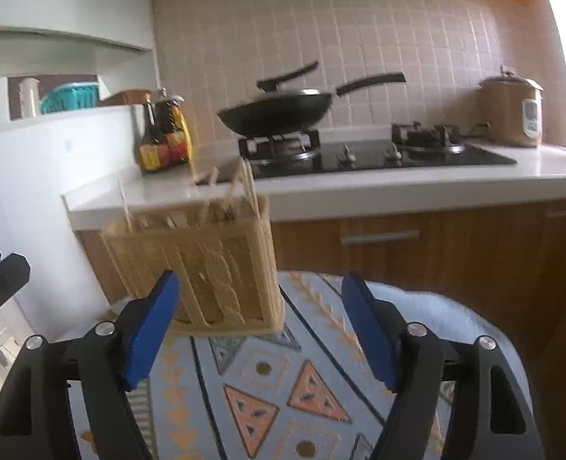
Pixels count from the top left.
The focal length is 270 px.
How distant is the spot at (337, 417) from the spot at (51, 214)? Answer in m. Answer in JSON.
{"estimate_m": 0.687}
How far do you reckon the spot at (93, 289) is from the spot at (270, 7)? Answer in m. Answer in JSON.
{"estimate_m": 1.124}
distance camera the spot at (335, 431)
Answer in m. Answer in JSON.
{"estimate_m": 0.181}
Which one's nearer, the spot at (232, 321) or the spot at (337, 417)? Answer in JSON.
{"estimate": "spot at (337, 417)"}
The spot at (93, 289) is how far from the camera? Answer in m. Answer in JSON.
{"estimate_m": 0.592}
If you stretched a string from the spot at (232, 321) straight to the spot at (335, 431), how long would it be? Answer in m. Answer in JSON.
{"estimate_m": 0.167}
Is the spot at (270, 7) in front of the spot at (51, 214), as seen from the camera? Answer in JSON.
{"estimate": false}
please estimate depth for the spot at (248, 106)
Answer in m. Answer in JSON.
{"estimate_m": 0.558}
